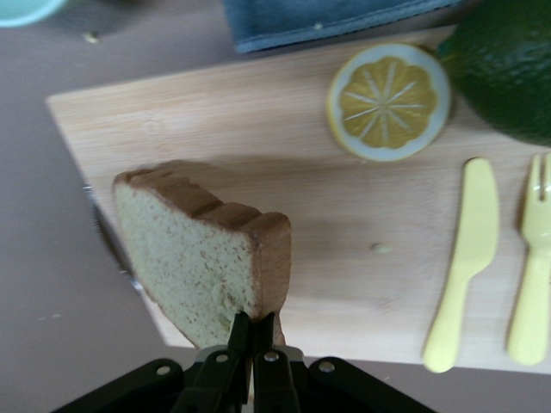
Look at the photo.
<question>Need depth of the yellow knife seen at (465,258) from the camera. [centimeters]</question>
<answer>That's 20 centimeters.</answer>
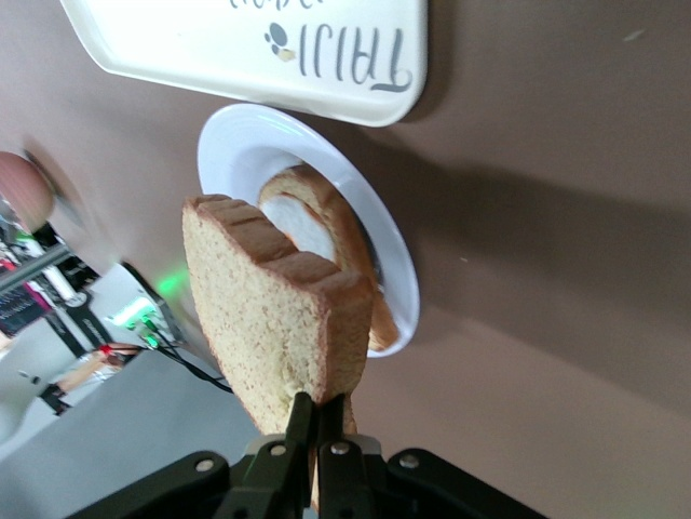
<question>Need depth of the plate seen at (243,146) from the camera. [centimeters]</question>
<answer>That's 30 centimeters.</answer>
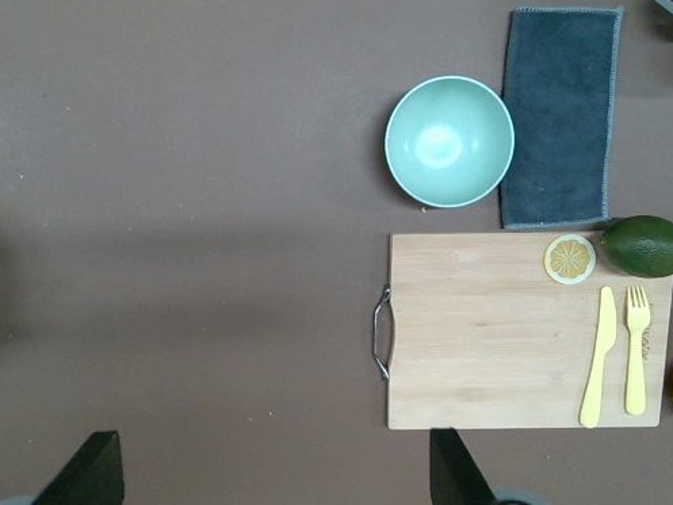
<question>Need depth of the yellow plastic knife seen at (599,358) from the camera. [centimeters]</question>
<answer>That's 63 centimeters.</answer>
